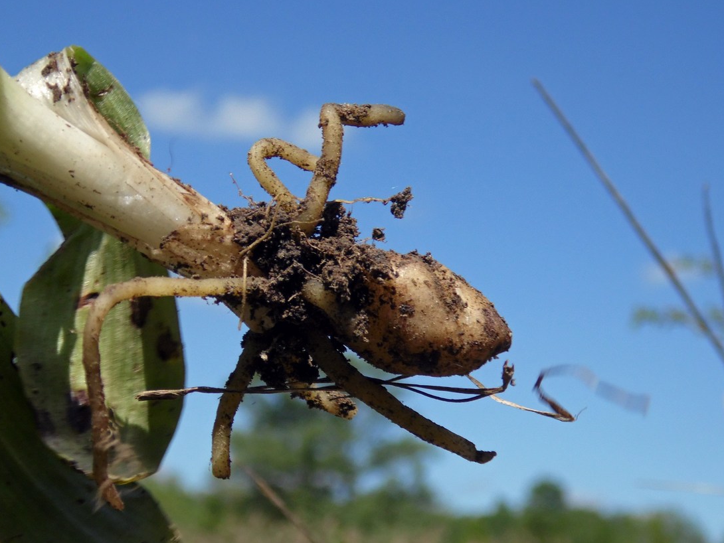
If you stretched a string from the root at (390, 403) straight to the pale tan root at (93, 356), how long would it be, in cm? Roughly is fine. roughly 5 cm
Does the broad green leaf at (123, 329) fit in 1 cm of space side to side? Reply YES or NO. NO
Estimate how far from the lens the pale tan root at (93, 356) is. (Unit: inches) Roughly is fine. roughly 6 in
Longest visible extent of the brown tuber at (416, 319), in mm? roughly 31 mm
